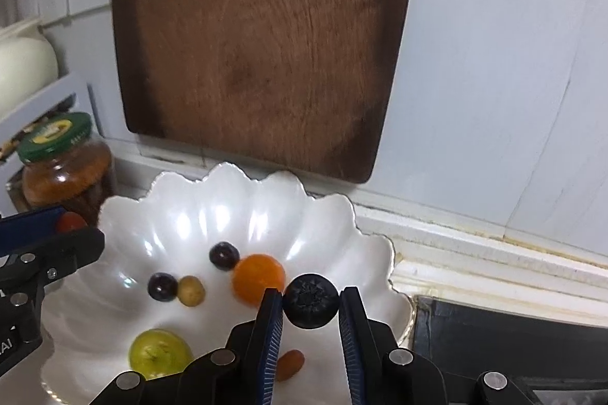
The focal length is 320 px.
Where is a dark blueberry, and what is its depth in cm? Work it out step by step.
Position in the image: (310, 299)
Edges: (311, 274), (311, 328)
Size in pixels = 328 - 274 = 54 px
Real size ≈ 2.1 cm
Distance = focal length * real size / size in pixels = 320 * 2.1 / 54 = 12.4 cm
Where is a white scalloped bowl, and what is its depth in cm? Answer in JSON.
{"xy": [92, 318], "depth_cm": 20.8}
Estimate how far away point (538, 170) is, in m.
0.234
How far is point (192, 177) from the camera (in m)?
0.343
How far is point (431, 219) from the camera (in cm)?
30.4
